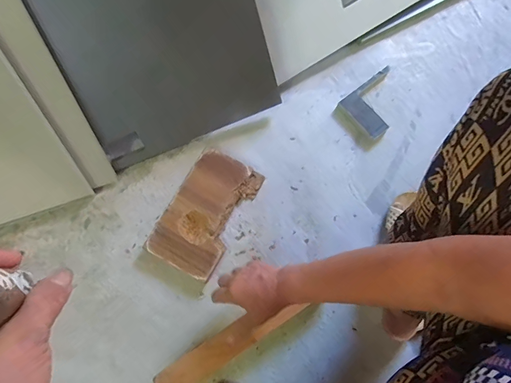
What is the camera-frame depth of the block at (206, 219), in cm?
63.0
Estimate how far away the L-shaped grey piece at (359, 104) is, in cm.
68.4
